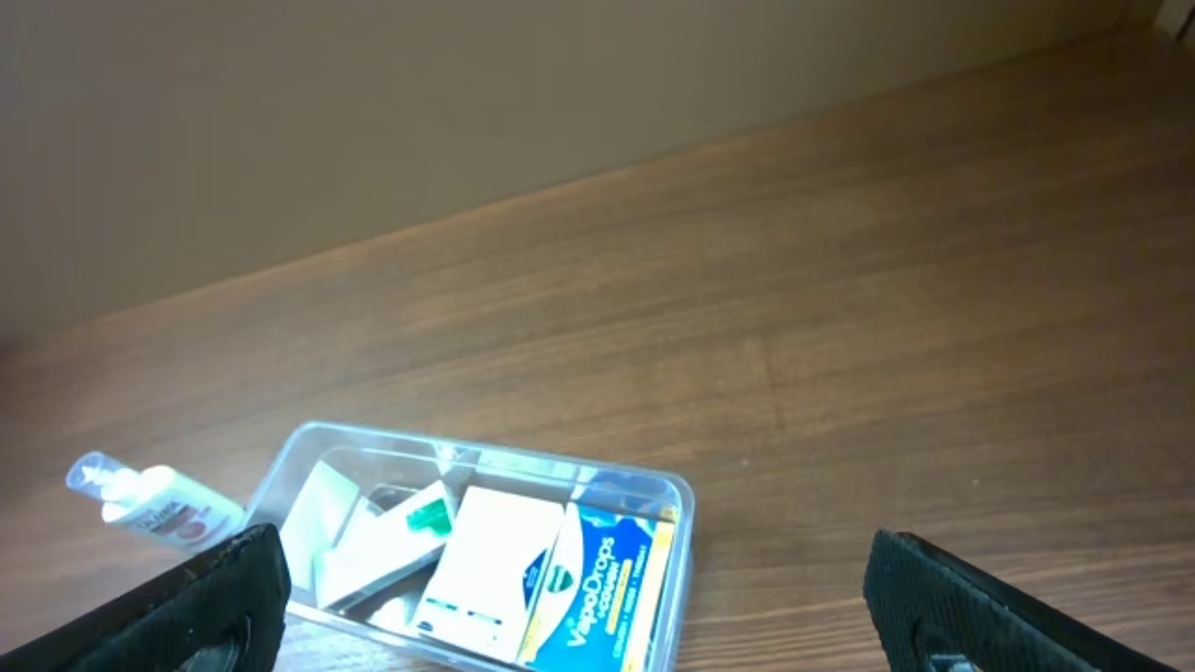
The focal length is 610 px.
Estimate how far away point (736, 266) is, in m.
0.587
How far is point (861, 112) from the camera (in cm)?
67.3
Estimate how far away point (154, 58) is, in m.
0.581
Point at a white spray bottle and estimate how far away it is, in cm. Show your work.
Location: (159, 504)
Opposite edges: (141, 533), (165, 467)
Span in the image = sqrt((165 - 141)^2 + (533 - 467)^2) = 70 px
Actual span: about 6.0 cm
Distance from the camera = focal length * actual span / span in the image = 610 * 6.0 / 70 = 52.3 cm
